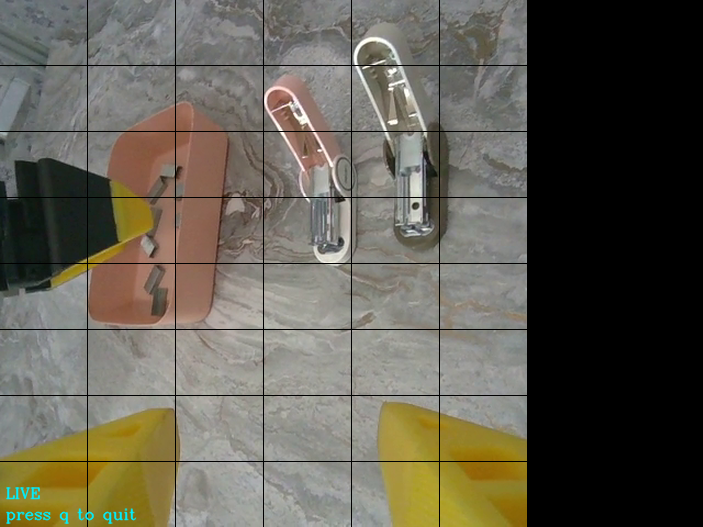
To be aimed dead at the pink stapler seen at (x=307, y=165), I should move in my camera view up.
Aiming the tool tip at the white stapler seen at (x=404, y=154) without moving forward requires 6.9cm right and 2.8cm up.
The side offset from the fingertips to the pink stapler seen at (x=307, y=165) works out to 2.1cm right.
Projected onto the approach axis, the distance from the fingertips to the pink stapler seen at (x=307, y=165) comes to 20.0cm.
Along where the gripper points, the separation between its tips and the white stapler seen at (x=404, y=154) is 16.2cm.
